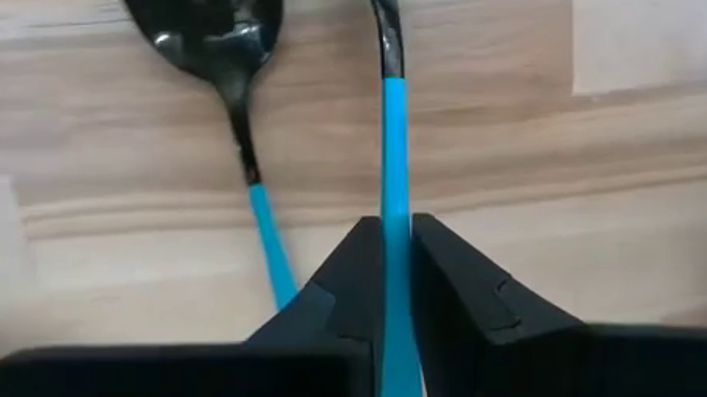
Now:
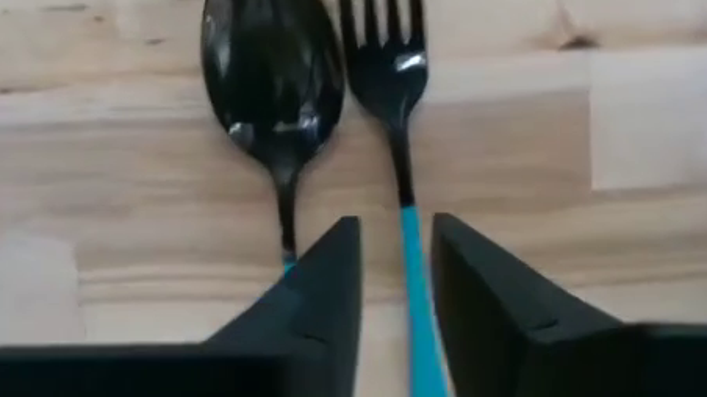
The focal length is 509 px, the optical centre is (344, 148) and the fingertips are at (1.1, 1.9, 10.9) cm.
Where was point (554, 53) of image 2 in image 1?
out of view
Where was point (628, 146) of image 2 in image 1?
[612, 44]
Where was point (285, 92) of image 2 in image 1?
out of view
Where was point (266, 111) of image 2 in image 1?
[194, 20]
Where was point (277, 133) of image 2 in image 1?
[210, 45]
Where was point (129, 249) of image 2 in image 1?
[71, 182]
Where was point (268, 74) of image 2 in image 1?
out of view
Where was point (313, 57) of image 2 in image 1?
out of view
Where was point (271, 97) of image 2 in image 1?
[197, 3]
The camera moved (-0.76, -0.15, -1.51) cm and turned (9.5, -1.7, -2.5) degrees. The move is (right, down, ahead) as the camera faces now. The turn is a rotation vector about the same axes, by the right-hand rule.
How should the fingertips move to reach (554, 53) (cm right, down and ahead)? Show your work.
In image 1: out of view, so can't triangulate
Depth by eye ≈ 15.6 cm
Right of the camera = (x − centre x) × depth ÷ focal length = (554 − 344) × 15.6 ÷ 509 = 6.4 cm
Down from the camera = (y − centre y) × depth ÷ focal length = (53 − 148) × 15.6 ÷ 509 = -2.9 cm
From the fingertips = (right, down, depth) − fingertips = (6.4, -2.9, 15.6) − (1.1, 1.9, 10.9) = (5.3, -4.8, 4.7) cm
Between the fingers? no
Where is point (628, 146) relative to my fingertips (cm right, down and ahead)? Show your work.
In image 1: (612, 44)
Lens distortion: small
With the camera's turn undone = (612, 44) rotated by (-9.5, 1.7, 2.5) degrees = (629, 141)
Disparity in y = 141 − 146 = -5 px, too small to triangulate
Depth by eye ≈ 15.9 cm
Right of the camera = (x − centre x) × depth ÷ focal length = (628 − 344) × 15.9 ÷ 509 = 8.9 cm
Down from the camera = (y − centre y) × depth ÷ focal length = (146 − 148) × 15.9 ÷ 509 = -0.1 cm
From the fingertips = (right, down, depth) − fingertips = (8.9, -0.1, 15.9) − (1.1, 1.9, 10.9) = (7.8, -2.0, 5.0) cm
Between the fingers? no
